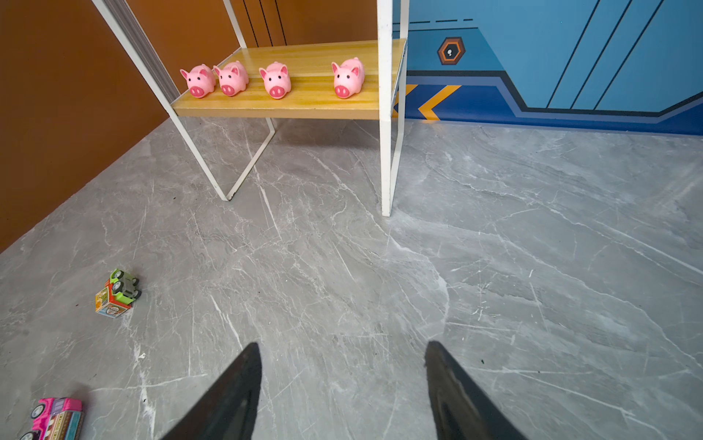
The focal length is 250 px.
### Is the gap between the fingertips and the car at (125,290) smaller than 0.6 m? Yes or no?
Yes

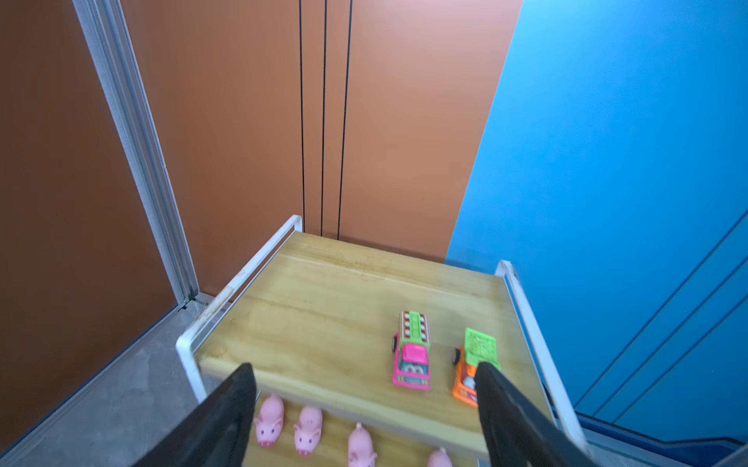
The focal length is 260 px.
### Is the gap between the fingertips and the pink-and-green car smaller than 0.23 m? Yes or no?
Yes

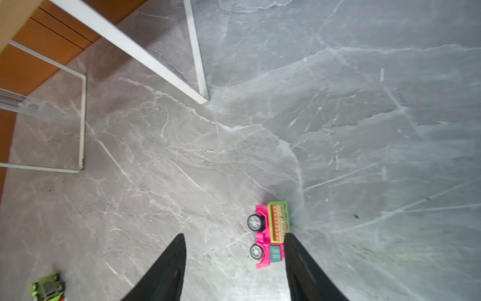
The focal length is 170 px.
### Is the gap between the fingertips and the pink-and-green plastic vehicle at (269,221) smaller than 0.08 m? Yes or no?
Yes

